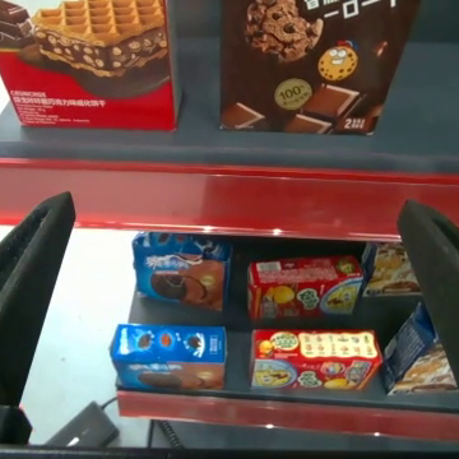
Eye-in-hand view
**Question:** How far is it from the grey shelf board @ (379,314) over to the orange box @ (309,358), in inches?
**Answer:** Looks like 7.1 in.

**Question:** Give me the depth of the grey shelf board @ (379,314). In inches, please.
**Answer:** The camera is 24.2 in from the grey shelf board @ (379,314).

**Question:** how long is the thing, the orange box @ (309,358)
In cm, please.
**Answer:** About 15.3 cm, I think.

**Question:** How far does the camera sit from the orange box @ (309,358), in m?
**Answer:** Roughly 0.497 m.

